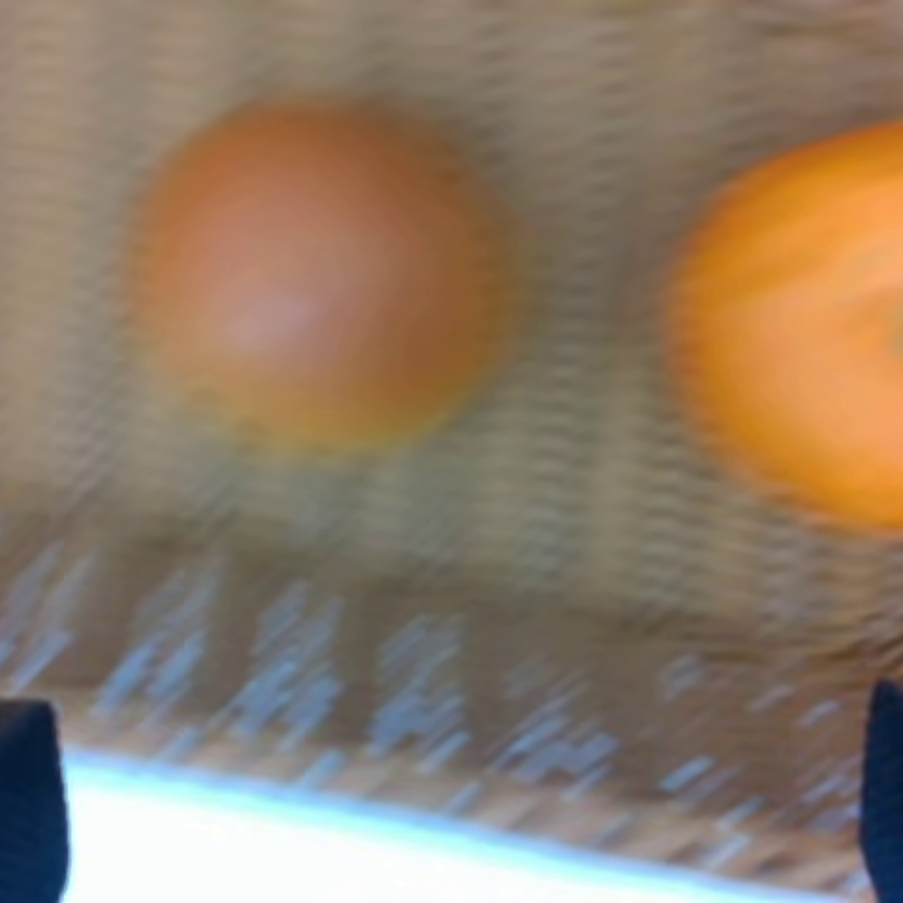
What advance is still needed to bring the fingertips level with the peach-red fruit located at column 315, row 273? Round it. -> 4 in
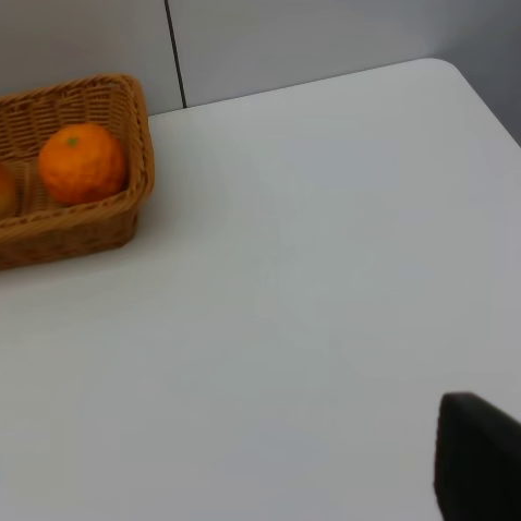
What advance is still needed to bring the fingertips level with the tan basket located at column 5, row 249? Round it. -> 15 in
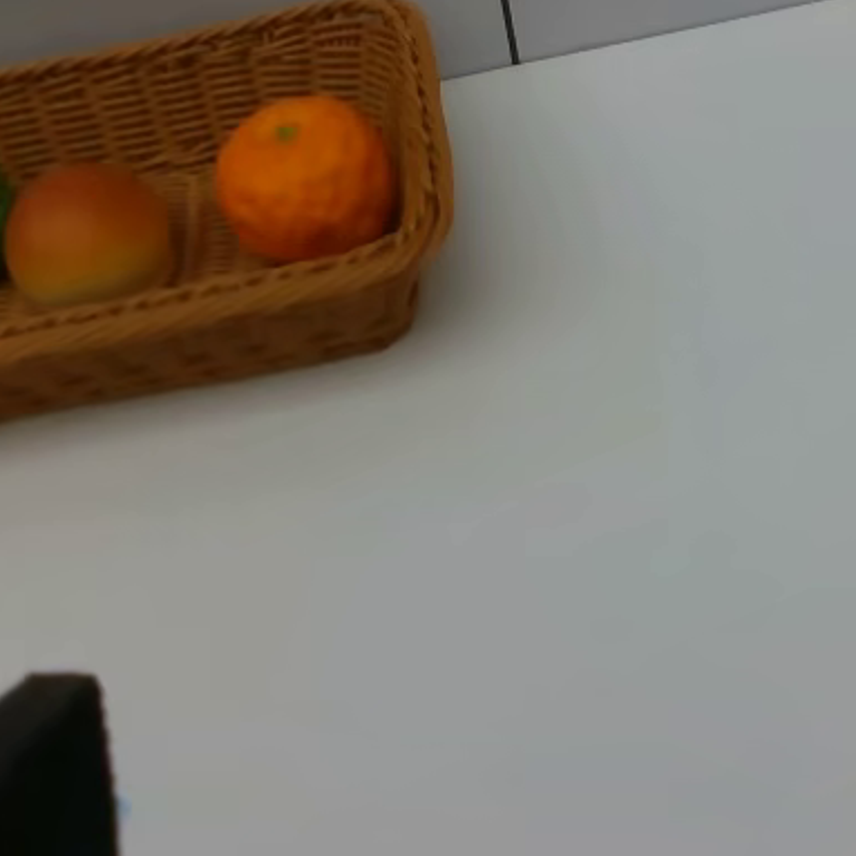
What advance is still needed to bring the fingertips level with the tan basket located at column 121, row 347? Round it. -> 15 in
